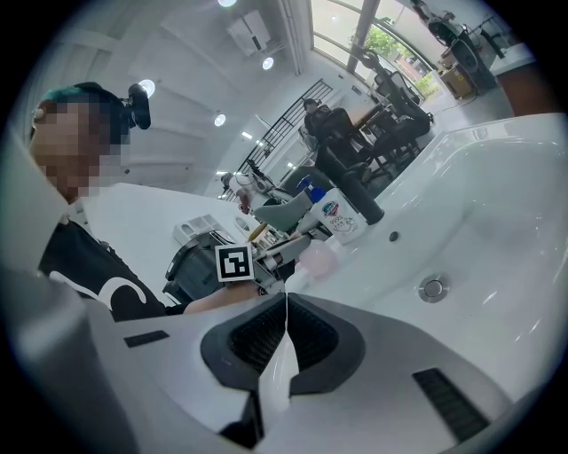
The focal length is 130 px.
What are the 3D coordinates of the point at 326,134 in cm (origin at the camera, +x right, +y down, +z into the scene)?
(43.1, -100.1, 124.7)

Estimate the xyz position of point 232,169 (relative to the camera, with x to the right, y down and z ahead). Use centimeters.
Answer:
(-267.0, -287.0, 616.8)

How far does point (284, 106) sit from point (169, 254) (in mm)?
6698

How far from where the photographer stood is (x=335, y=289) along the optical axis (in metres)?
0.227

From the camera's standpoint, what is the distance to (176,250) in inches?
76.39

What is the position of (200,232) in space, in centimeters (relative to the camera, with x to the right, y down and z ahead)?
(-169.1, 11.5, 237.1)

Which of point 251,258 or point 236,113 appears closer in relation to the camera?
point 251,258

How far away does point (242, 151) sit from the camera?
19.023 feet

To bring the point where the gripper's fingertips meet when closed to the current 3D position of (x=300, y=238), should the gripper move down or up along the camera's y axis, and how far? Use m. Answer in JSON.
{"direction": "up", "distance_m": 0.028}

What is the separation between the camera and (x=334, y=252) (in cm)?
29.8

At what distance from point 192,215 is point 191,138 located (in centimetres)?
363.9

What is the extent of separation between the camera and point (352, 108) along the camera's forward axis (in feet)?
4.245

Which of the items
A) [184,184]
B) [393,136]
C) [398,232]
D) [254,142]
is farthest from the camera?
[254,142]

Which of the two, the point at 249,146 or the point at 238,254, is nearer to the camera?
the point at 238,254

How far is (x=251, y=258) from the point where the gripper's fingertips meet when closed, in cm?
13.0

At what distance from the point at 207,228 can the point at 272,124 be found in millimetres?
5314

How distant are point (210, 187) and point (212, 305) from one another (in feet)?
22.492

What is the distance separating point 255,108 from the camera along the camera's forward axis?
4.728 meters

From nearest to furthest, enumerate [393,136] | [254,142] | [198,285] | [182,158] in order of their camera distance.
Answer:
[393,136]
[198,285]
[182,158]
[254,142]

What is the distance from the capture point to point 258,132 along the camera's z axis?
209.48 inches

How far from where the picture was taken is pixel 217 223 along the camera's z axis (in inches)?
119.41

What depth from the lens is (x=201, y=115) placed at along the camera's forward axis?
11.771 ft

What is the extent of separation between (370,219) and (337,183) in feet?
0.340

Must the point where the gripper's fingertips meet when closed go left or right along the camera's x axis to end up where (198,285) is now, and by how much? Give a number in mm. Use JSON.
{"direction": "left", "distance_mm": 738}

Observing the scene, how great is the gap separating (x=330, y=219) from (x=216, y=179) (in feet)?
22.813

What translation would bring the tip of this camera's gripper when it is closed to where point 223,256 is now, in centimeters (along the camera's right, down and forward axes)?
(-10.3, -0.1, 11.2)

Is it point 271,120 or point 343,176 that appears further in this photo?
point 271,120
